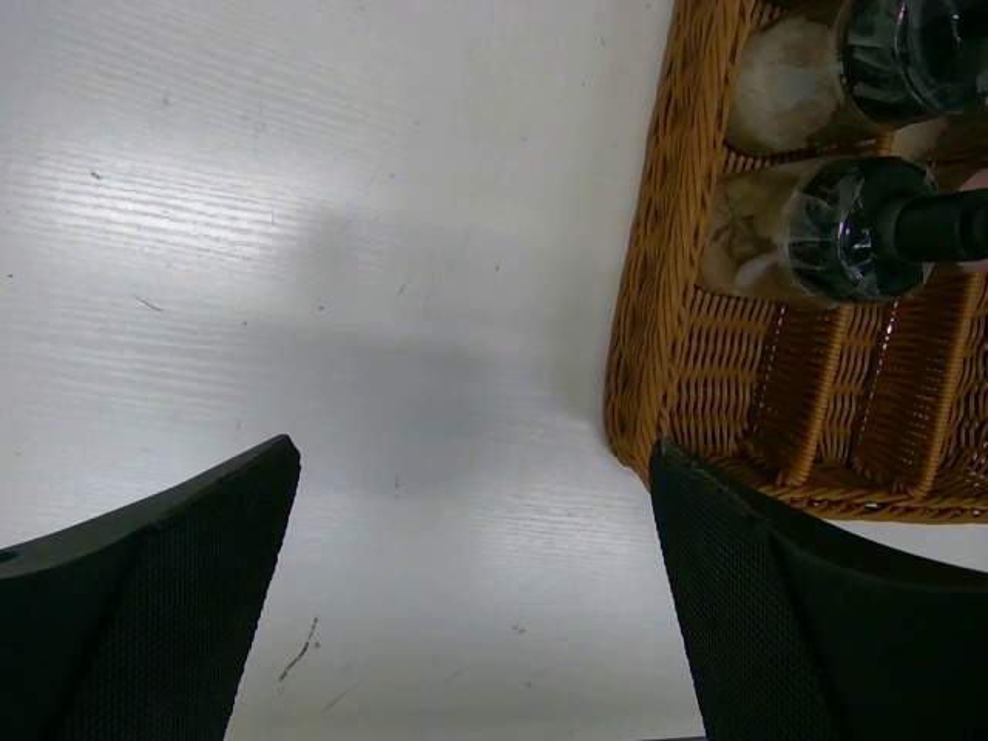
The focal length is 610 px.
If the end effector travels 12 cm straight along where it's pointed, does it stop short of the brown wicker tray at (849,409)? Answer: yes
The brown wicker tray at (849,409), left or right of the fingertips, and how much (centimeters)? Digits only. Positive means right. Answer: 23
